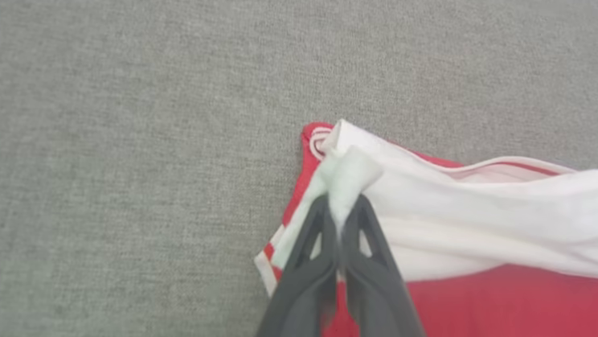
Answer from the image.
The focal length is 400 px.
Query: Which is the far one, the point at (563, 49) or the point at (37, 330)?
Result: point at (563, 49)
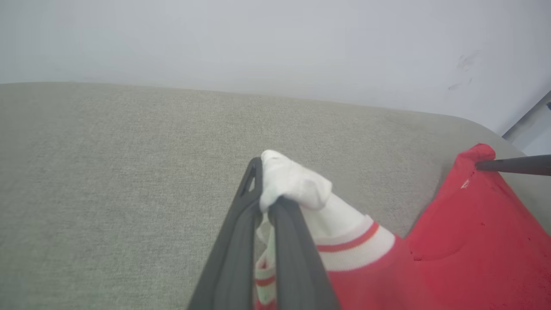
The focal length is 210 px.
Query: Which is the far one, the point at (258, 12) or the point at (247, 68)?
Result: point at (247, 68)
